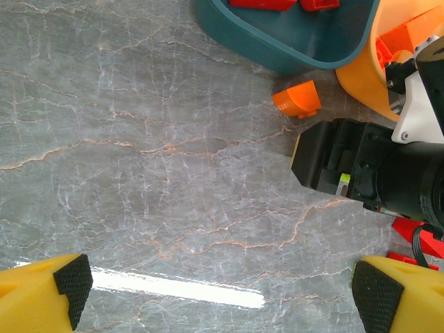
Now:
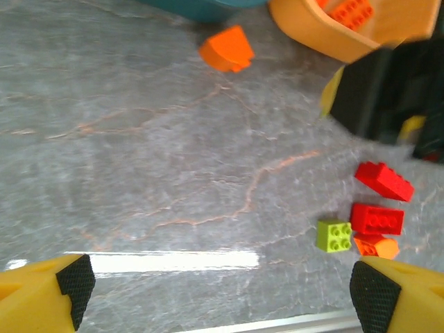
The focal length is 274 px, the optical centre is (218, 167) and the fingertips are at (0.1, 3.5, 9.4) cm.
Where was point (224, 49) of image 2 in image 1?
[297, 97]
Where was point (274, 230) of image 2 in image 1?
[314, 265]
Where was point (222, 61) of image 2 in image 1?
[293, 107]
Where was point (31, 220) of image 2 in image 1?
[113, 220]
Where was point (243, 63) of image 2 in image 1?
[311, 111]
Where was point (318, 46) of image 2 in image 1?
[372, 104]
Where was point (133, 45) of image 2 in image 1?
[220, 84]
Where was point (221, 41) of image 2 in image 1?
[296, 91]
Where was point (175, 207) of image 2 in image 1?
[231, 229]
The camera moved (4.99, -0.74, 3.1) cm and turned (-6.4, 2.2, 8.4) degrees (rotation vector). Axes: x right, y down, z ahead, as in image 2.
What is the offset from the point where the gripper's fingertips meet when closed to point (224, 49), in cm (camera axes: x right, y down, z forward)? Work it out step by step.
In image 1: (297, 97)
Lens distortion: small
Corrected for the turn = (297, 97) rotated by (6.4, -2.2, -8.4) degrees = (275, 54)
Shift in x = 275 − 224 = 51 px
Pixels from centre = 275 − 218 = 57 px
Depth = (focal length × move right − pixels from centre × move ahead) ÷ shift = (274 × 4.99 − 57 × 3.1) ÷ 51 = (1367.26 − 176.7) ÷ 51 = 1190.56 ÷ 51 = 23.3 cm
Right of the camera = (x − centre x) × depth ÷ focal length = (224 − 218) × 23.3 ÷ 274 = 0.5 cm
Down from the camera = (y − centre y) × depth ÷ focal length = (49 − 167) × 23.3 ÷ 274 = -10.0 cm
From the fingertips = (right, down, depth) − fingertips = (0.5, -10.0, 23.3) − (0.1, 3.5, 9.4) = (0.4, -13.5, 13.9) cm
Between the fingers? no
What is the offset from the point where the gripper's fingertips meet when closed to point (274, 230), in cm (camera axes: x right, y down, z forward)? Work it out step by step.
In image 1: (314, 265)
Lens distortion: small
Corrected for the turn = (314, 265) rotated by (6.4, -2.2, -8.4) degrees = (310, 217)
Shift in x = 310 − 274 = 36 px
Pixels from centre = 310 − 218 = 92 px
Depth = (focal length × move right − pixels from centre × move ahead) ÷ shift = (274 × 4.99 − 92 × 3.1) ÷ 36 = (1367.26 − 285.2) ÷ 36 = 1082.06 ÷ 36 = 30.1 cm
Right of the camera = (x − centre x) × depth ÷ focal length = (274 − 218) × 30.1 ÷ 274 = 6.2 cm
Down from the camera = (y − centre y) × depth ÷ focal length = (230 − 167) × 30.1 ÷ 274 = 6.9 cm
From the fingertips = (right, down, depth) − fingertips = (6.2, 6.9, 30.1) − (0.1, 3.5, 9.4) = (6.1, 3.4, 20.7) cm
Between the fingers? no
